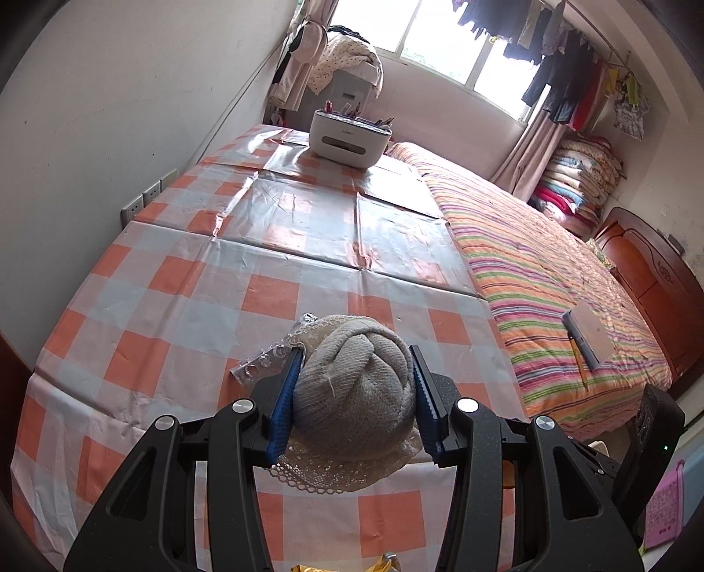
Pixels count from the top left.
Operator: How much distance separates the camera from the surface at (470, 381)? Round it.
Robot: Maybe 11in.
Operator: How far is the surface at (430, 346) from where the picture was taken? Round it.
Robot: Its depth is about 12in.
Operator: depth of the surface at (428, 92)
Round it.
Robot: It's about 77in away.
